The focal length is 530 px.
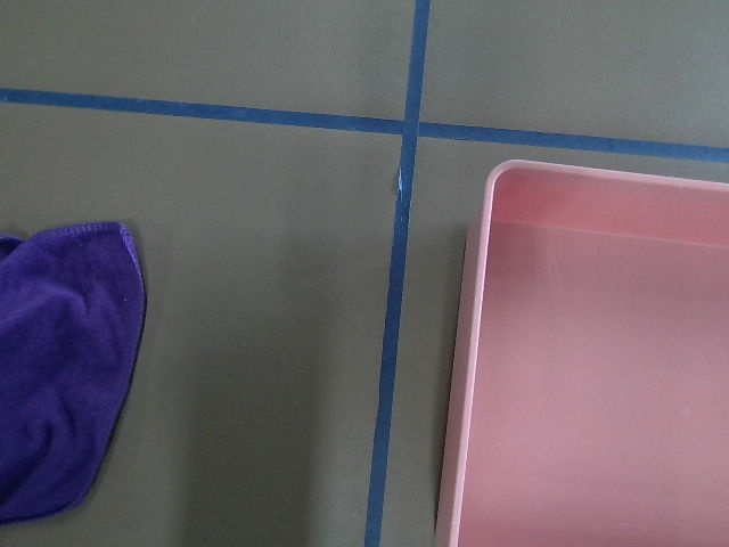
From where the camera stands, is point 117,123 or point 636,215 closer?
point 636,215

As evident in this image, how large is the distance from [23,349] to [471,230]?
0.955 feet

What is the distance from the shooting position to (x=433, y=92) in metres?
0.36

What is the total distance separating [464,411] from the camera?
24.6cm

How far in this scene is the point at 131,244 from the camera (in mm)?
349

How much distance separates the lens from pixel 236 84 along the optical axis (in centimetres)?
36.5

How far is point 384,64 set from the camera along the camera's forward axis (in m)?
0.36

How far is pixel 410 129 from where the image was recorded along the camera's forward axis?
0.36 metres

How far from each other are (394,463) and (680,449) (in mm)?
185

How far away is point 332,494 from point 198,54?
0.31 m

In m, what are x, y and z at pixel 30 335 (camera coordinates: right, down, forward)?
(-0.213, 0.040, 0.333)

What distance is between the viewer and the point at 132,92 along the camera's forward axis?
36.7 centimetres

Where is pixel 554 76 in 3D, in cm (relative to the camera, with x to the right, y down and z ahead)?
(12.9, -13.3, 36.0)

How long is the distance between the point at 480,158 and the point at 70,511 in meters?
0.36

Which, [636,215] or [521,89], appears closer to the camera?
[636,215]

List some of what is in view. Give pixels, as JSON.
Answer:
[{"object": "pink tray", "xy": [478, 342]}]

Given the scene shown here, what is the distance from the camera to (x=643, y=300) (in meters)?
0.35
